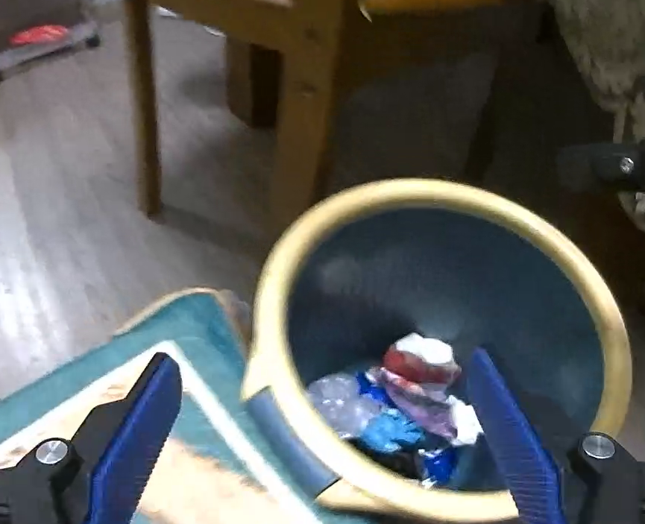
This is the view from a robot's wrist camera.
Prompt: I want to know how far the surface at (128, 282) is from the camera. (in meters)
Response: 0.588

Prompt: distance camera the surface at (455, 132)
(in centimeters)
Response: 89.9

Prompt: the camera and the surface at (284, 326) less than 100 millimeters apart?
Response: No

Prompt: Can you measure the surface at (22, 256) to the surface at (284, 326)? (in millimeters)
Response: 549

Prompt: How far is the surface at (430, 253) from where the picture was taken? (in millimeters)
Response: 398

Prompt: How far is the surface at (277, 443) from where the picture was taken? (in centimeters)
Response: 23.4

